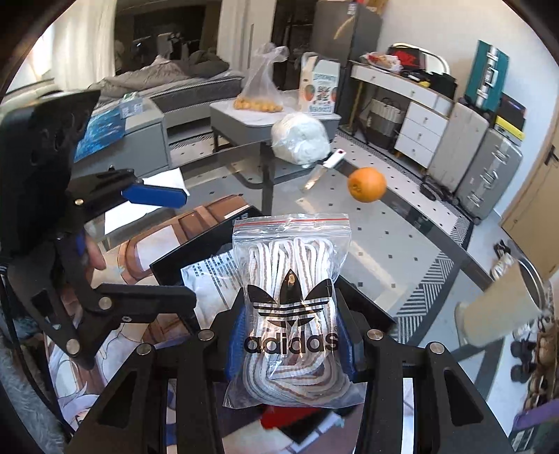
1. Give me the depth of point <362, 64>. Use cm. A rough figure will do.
Roughly 136 cm.
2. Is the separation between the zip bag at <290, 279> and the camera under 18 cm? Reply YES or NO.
YES.
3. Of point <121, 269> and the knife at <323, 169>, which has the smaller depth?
Point <121, 269>.
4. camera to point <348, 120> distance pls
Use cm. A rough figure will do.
Roughly 200 cm.
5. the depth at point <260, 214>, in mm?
Roughly 210 mm.
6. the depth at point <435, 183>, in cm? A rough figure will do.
Roughly 142 cm.
